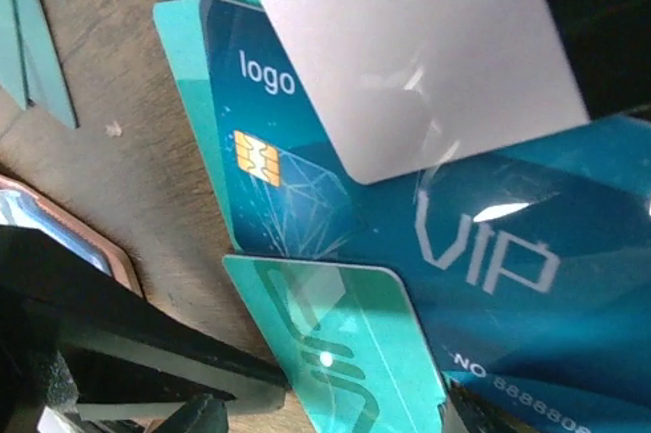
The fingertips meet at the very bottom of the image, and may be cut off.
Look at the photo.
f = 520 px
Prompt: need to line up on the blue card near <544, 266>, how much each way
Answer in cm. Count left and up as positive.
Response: (-2.6, 4.1)

